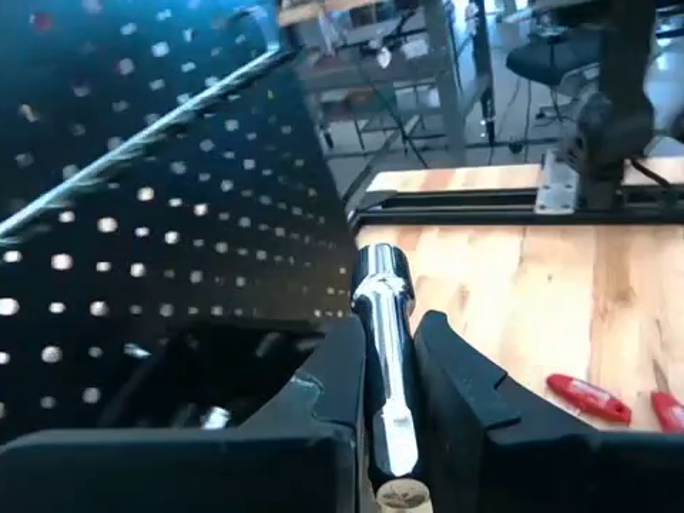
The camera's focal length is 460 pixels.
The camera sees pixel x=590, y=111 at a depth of 539 millimeters.
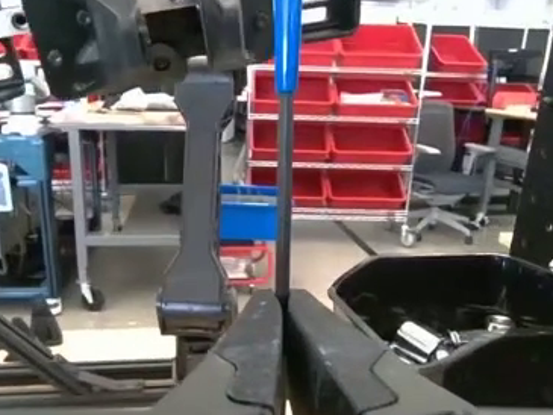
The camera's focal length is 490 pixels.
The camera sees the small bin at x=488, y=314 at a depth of 278 millimeters.
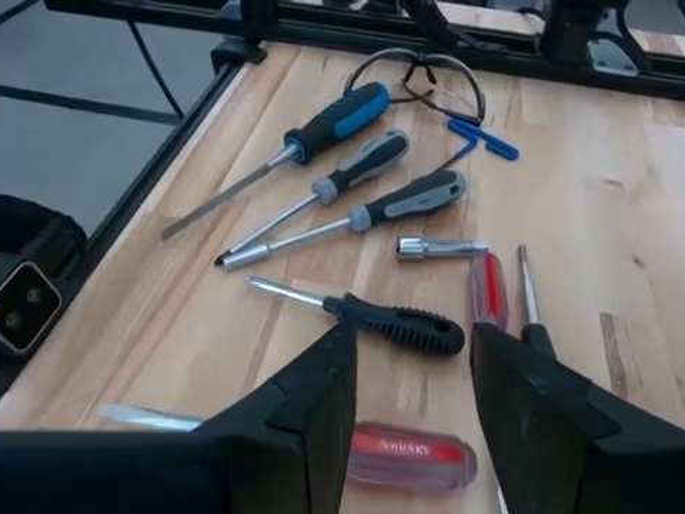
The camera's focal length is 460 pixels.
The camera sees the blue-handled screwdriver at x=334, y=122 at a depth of 415 millimeters.
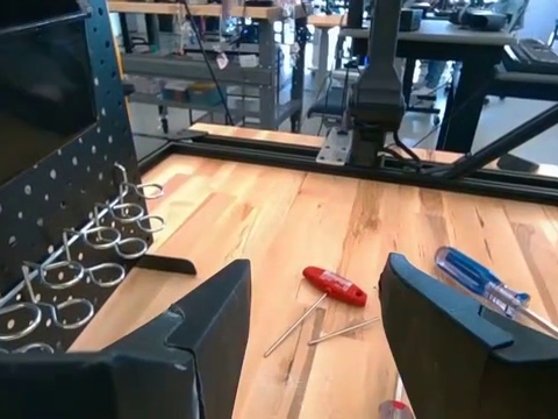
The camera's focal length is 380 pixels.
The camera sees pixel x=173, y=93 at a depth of 2527 millimeters.
